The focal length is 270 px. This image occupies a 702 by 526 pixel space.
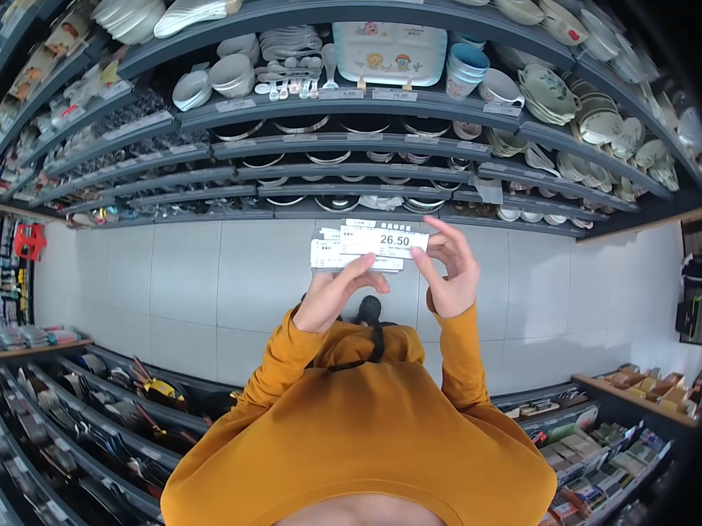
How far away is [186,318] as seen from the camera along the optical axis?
5.035 feet

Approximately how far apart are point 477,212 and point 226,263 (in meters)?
1.511

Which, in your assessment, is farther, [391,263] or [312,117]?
[312,117]

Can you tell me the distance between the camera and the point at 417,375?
1.217ft

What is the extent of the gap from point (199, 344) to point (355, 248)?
1.620 metres

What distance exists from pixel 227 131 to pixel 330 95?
392 millimetres

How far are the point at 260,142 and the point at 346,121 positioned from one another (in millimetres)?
268

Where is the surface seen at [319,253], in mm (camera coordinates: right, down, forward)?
(-34, -10, 291)

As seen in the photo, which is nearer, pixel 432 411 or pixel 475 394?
pixel 432 411

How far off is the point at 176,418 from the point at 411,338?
1323 millimetres

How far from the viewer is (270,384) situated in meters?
0.349

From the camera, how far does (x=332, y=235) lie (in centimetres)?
29.1

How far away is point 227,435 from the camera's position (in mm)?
237

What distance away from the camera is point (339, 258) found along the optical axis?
298 millimetres

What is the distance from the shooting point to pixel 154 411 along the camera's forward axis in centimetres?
100.6

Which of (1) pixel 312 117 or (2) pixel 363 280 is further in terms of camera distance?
(1) pixel 312 117

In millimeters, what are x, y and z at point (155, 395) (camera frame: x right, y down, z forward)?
(-1215, 854, 1218)

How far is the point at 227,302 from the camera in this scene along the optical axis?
4.956ft

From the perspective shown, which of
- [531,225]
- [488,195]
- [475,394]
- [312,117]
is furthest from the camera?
[531,225]

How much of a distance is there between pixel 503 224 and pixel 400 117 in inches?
40.14

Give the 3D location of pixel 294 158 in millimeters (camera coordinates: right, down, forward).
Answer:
(-192, -374, 888)

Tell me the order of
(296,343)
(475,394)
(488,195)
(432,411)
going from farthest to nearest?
(488,195) → (475,394) → (296,343) → (432,411)

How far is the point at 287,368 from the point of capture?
1.110 feet
